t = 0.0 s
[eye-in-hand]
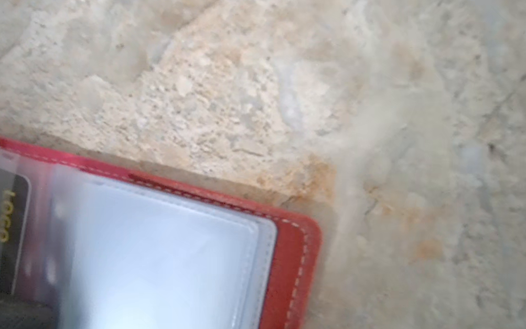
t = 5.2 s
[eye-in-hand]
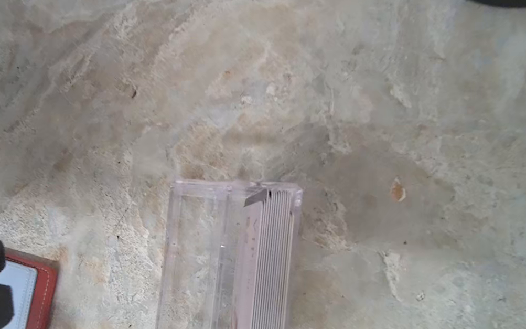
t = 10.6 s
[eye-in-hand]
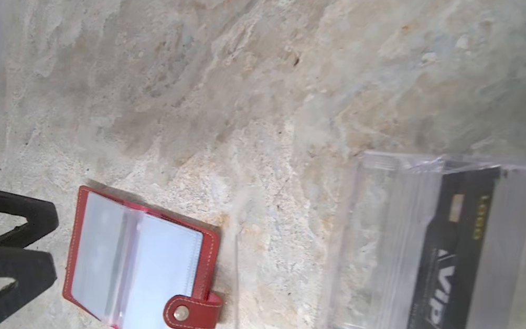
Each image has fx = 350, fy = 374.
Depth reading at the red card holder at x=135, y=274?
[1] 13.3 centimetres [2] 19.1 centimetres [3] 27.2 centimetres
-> 3
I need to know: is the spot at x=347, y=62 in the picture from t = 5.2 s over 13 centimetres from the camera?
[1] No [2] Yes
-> 2
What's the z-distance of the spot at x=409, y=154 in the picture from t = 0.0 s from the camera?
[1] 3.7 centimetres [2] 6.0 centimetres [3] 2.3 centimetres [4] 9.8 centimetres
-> 4
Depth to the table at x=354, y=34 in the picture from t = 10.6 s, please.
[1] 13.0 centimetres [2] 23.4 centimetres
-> 2
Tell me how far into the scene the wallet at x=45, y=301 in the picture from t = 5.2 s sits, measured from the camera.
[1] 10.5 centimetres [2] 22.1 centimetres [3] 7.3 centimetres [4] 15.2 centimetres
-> 2
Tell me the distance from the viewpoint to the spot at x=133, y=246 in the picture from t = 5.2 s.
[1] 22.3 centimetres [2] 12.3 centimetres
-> 1
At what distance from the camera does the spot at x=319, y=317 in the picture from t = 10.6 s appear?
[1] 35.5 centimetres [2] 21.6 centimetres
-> 2
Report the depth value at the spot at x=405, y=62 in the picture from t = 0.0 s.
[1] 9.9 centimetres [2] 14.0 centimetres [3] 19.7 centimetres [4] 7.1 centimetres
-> 1
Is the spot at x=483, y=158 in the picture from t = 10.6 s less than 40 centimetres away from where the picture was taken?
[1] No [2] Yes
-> 2
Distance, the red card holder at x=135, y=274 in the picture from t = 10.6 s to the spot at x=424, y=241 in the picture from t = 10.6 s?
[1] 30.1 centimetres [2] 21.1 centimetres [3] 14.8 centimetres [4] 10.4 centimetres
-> 2
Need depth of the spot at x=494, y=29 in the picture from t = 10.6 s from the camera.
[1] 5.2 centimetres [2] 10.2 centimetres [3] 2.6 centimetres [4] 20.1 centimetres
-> 4
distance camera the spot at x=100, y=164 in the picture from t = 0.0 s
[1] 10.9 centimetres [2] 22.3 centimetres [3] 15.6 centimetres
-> 1
